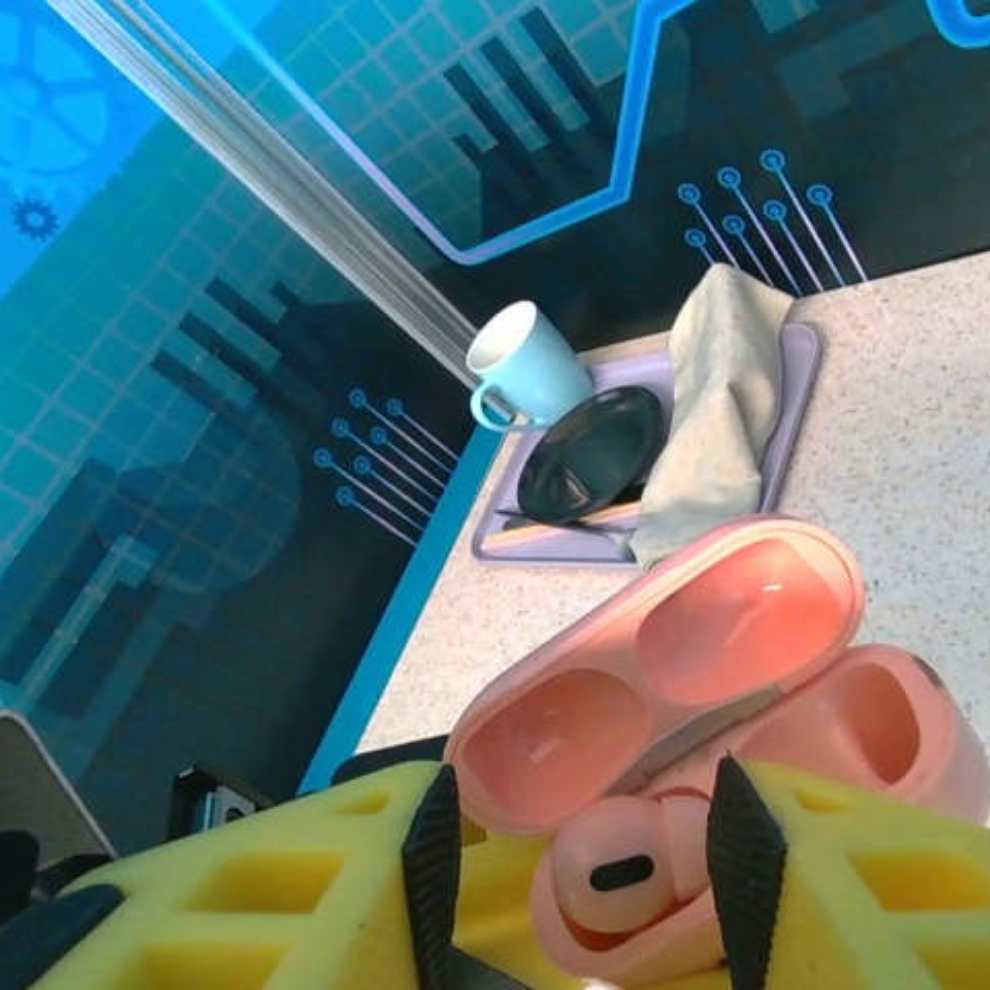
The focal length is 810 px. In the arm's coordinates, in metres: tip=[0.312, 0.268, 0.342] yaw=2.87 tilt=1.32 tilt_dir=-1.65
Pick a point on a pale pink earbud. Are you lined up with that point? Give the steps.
Pale pink earbud: pixel (628, 856)
Spot straight below the gripper: (662, 845)
Gap right in the image ≈ -0.006 m
Gap up in the image ≈ 0.000 m
Image right, in the arm's axes = (cos(yaw), sin(yaw)) = (cos(2.87), sin(2.87)) = (-0.963, 0.268)
Image up, in the arm's axes = (-sin(yaw), cos(yaw)) = (-0.268, -0.963)
Move = gap right × image right + gap up × image up = -0.006 × (-0.963, 0.268) + 0.000 × (-0.268, -0.963) = (0.006, -0.002) m
New position = tip + move = (0.312, 0.268) + (0.006, -0.002) = (0.318, 0.266) m
Length of the move = √(0.006² + (-0.002)²) = 0.006 m
Lined up (within 0.02 m)? 0.006 < 0.02, so yes
